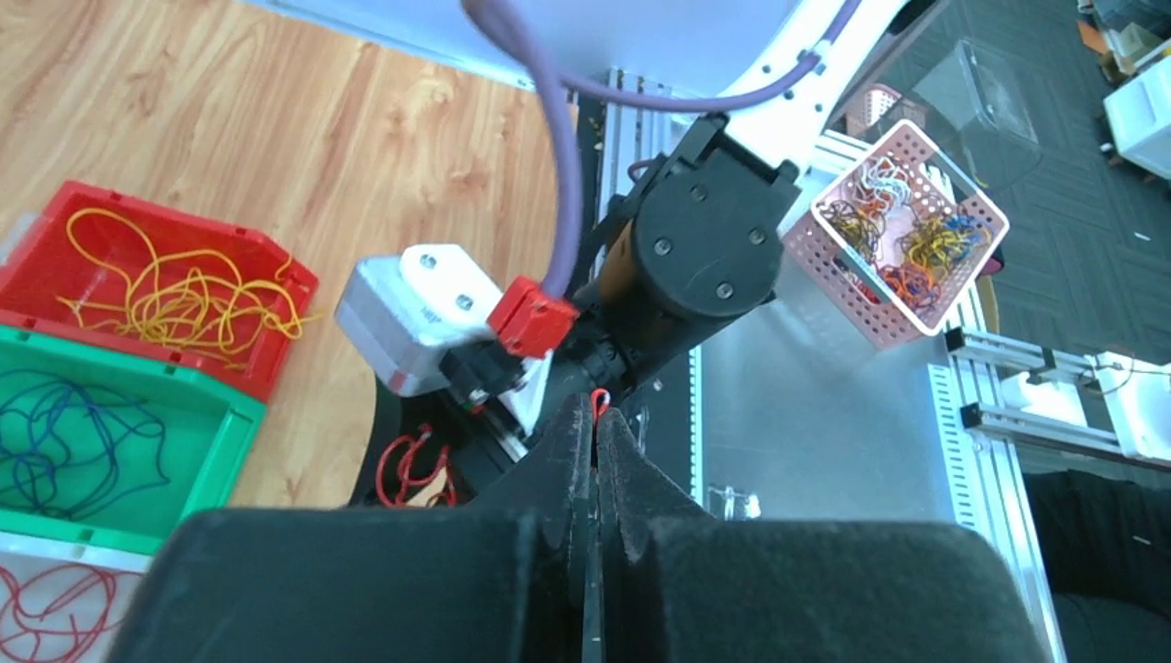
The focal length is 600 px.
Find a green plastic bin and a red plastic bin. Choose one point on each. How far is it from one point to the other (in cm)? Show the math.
Green plastic bin: pixel (209, 417), depth ~ 47.7 cm
Red plastic bin: pixel (46, 272), depth ~ 43.1 cm
Gap across the image ~ 14.4 cm
Depth gap = 47.7 - 43.1 = 4.6 cm
Straight-line distance = sqrt(gap across the image**2 + depth gap**2) = sqrt(14.4**2 + 4.6**2) = 15.1 cm
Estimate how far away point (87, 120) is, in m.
0.540
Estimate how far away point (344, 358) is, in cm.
53.5
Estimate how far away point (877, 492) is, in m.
0.673
